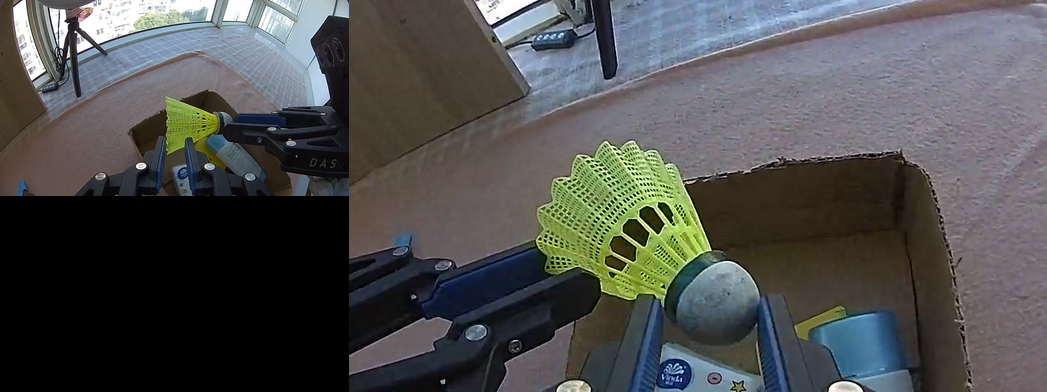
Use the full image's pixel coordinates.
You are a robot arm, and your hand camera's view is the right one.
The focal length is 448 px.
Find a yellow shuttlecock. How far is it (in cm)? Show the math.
Position in the image: (633, 225)
Opposite edges: (632, 299), (684, 185)
Apparent size = sqrt((684 - 632)^2 + (299 - 185)^2) = 125 px
Real size: about 4.3 cm
Distance from the camera = focal length * real size / apparent size = 448 * 4.3 / 125 = 15.4 cm
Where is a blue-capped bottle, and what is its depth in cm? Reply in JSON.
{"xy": [873, 355], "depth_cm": 17.6}
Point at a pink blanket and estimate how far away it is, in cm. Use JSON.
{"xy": [1031, 196], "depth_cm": 21.5}
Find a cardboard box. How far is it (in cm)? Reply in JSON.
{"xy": [941, 239], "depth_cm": 16.6}
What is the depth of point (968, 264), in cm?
21.3
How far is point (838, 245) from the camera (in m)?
0.242
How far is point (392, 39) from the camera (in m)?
0.392
